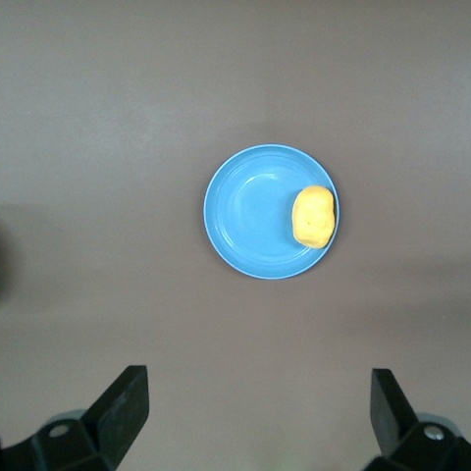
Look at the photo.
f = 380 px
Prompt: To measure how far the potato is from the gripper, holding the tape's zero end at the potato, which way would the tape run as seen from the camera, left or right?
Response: left

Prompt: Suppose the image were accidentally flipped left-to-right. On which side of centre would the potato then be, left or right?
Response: left

